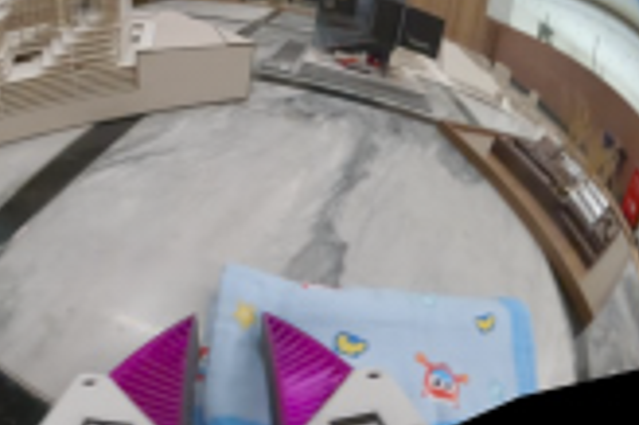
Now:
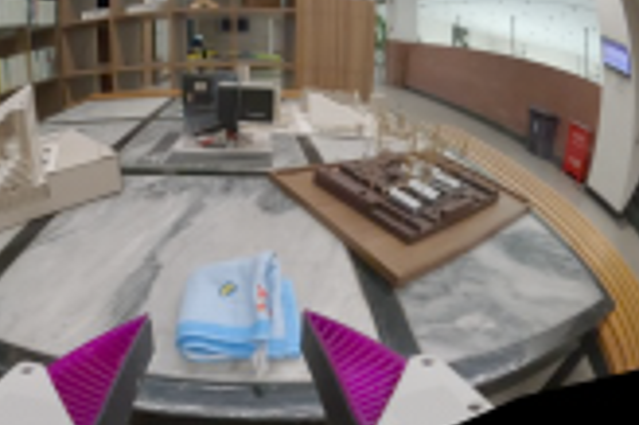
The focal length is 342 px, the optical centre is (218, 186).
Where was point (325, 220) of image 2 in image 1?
[521, 211]
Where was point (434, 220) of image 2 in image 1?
[600, 242]
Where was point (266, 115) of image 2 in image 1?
[431, 47]
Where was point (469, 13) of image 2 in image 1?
[558, 16]
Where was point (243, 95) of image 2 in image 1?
[407, 15]
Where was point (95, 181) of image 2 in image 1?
[212, 76]
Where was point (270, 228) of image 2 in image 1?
[469, 205]
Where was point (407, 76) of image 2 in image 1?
[495, 54]
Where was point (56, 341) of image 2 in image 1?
hidden
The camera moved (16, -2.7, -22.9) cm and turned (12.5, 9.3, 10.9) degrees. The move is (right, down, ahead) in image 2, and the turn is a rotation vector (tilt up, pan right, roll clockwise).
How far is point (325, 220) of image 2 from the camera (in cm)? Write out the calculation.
In image 1: (521, 211)
Lens distortion: too large to triangulate
Depth by eye ≈ 58.5 cm
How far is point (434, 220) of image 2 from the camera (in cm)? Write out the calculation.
In image 1: (600, 242)
Lens distortion: too large to triangulate
Depth by eye ≈ 52.9 cm
